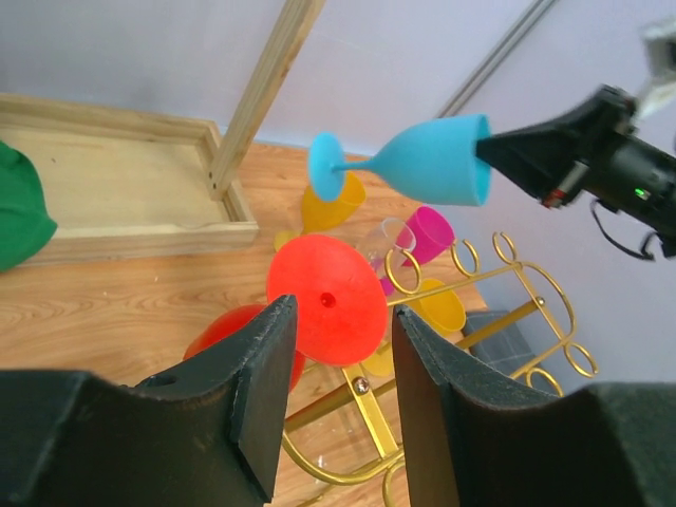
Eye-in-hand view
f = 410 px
- Is the point at (392, 371) nearer to the point the photo was taken from than the point at (582, 42)? Format: JSON
- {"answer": true}
- If you measured from the camera, would the point at (654, 214) or the point at (522, 434) be closer? Format: JSON
- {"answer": "point at (522, 434)"}
- How far is the point at (317, 437) from me, looking through this camera (cm)? Format: JSON
- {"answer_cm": 53.8}
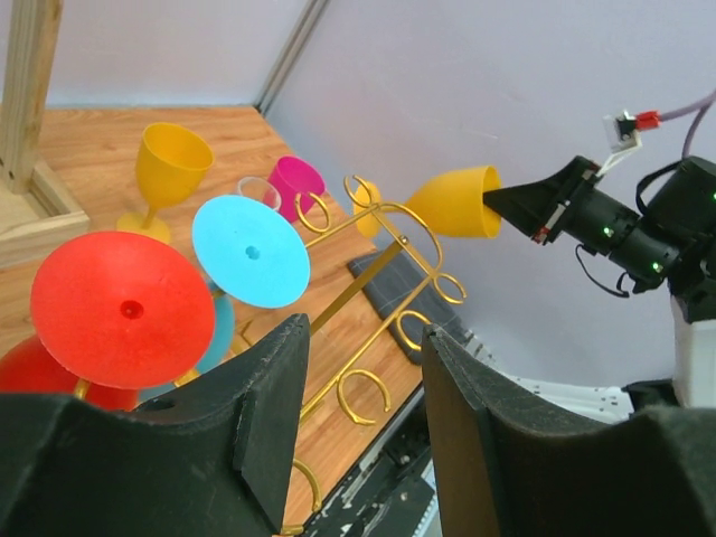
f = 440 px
- Is the point at (145, 156) nearer to the point the photo was taken from than the point at (185, 239)? Format: JSON
- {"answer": true}
- If you measured from the camera, would the point at (196, 172) or the point at (639, 57) be closer? Format: JSON
- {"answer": "point at (196, 172)"}
- How far is the point at (670, 122) from me, looking through this camera (cm)? Format: JSON
- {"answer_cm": 67.0}
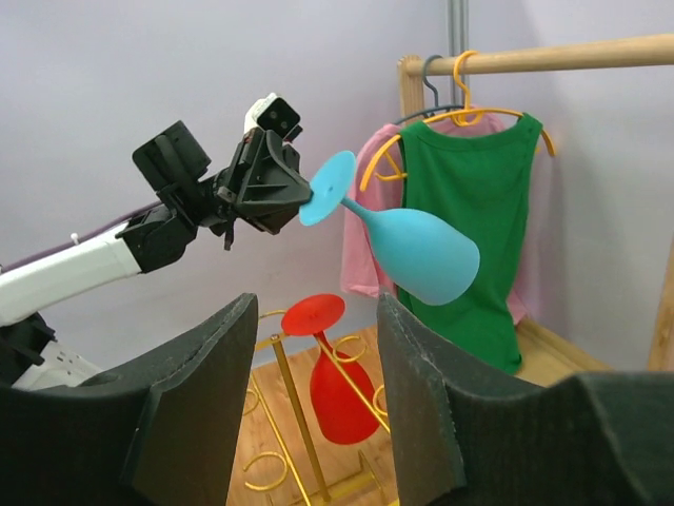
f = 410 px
- Is the point at (19, 329) nearer to the point the photo was taken from than the point at (284, 390)? Format: JSON
- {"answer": true}
- If you measured from the camera, would the point at (661, 174) or the point at (19, 212) be closer? Format: JSON
- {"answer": "point at (661, 174)"}
- How far is the point at (656, 336) from me, looking through this camera (cm)? Format: JSON
- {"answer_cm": 45.7}
